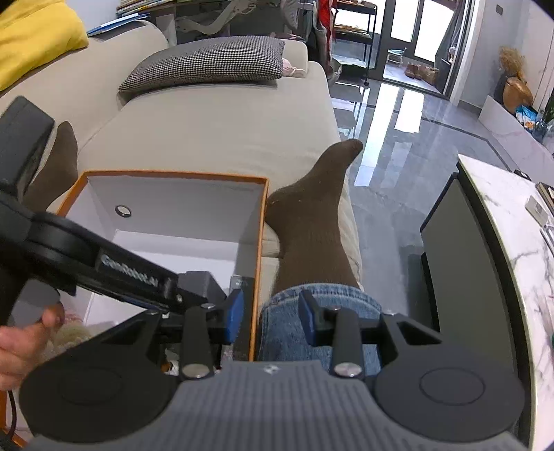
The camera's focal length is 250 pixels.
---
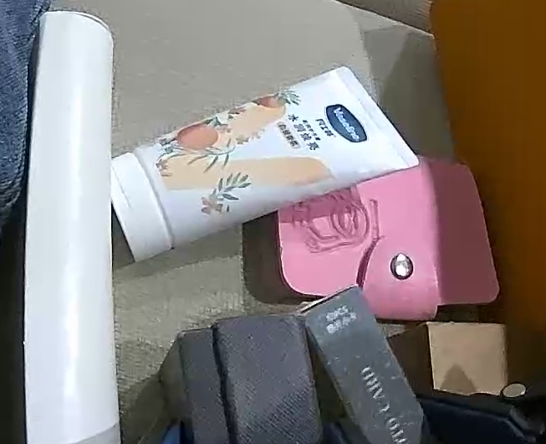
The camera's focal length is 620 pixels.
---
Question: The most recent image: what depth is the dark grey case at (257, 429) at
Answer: About 5.1 in

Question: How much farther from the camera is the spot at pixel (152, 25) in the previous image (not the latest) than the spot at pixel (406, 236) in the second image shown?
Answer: 19.2 in

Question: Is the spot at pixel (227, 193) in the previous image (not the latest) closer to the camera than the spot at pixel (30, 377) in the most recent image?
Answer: No

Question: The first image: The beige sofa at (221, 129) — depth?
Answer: About 19.0 in

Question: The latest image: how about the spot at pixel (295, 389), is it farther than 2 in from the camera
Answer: Yes

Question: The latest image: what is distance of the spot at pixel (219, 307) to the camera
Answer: About 8.7 in

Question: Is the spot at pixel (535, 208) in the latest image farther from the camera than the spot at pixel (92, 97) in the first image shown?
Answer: No

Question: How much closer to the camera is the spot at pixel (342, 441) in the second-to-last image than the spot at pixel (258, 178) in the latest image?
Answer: 6.8 in

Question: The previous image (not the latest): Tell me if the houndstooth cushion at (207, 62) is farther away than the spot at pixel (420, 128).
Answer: No

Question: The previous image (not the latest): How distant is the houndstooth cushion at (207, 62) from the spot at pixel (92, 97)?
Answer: About 13.2 in

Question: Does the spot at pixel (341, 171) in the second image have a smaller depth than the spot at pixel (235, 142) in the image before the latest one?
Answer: Yes

